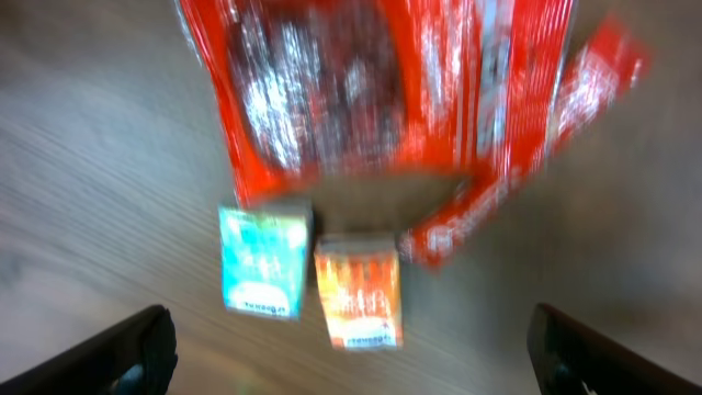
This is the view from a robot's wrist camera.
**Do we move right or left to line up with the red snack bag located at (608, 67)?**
Right, that's it.

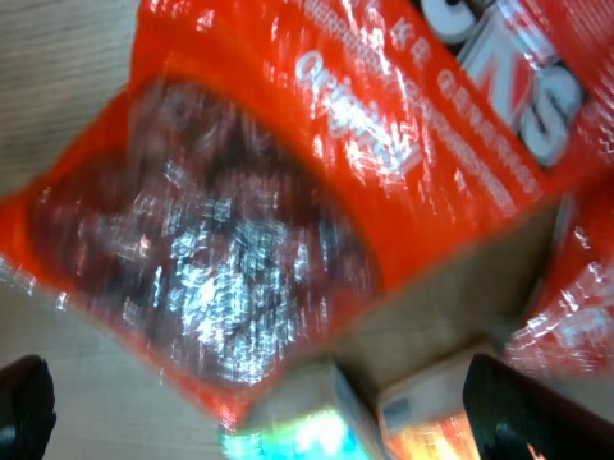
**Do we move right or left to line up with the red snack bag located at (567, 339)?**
Right, that's it.

